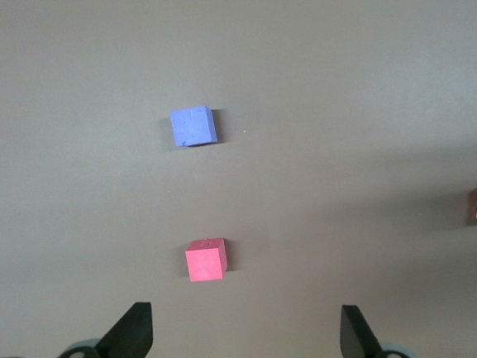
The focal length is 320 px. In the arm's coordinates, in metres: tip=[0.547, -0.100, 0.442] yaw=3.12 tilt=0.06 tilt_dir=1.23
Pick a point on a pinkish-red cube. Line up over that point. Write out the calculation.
Pinkish-red cube: at (206, 260)
Spot straight below the gripper: (266, 201)
Offset right in the image ≈ -0.108 m
Offset up in the image ≈ -0.097 m
Image right, in the arm's axes = (cos(yaw), sin(yaw)) = (cos(3.12), sin(3.12)) = (-1.000, 0.022)
Image up, in the arm's axes = (-sin(yaw), cos(yaw)) = (-0.022, -1.000)
Move = offset right * image right + offset up * image up = -0.108 * (-1.000, 0.022) + (-0.097) * (-0.022, -1.000) = (0.110, 0.095) m
Target = tip + move = (0.547, -0.100) + (0.110, 0.095) = (0.657, -0.005) m
Distance to move = sqrt(0.110^2 + 0.095^2) = 0.145 m
Lined up before the move (within 0.02 m)? 0.145 >= 0.02, so no
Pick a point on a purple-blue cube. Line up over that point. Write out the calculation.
Purple-blue cube: at (193, 126)
Spot straight below the gripper: (266, 201)
Offset right in the image ≈ -0.115 m
Offset up in the image ≈ 0.136 m
Image right, in the arm's axes = (cos(yaw), sin(yaw)) = (cos(3.12), sin(3.12)) = (-1.000, 0.022)
Image up, in the arm's axes = (-sin(yaw), cos(yaw)) = (-0.022, -1.000)
Move = offset right * image right + offset up * image up = -0.115 * (-1.000, 0.022) + 0.136 * (-0.022, -1.000) = (0.112, -0.139) m
Target = tip + move = (0.547, -0.100) + (0.112, -0.139) = (0.659, -0.239) m
Distance to move = sqrt(0.112^2 + (-0.139)^2) = 0.179 m
Lined up before the move (within 0.02 m)? 0.179 >= 0.02, so no
